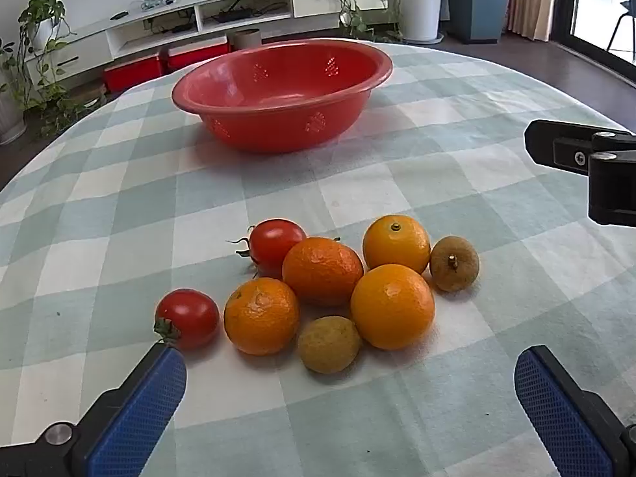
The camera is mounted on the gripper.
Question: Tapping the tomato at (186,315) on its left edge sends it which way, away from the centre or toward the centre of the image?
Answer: toward the centre

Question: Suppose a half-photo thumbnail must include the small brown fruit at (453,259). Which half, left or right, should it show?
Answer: right

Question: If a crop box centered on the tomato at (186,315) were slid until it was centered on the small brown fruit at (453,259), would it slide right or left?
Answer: right

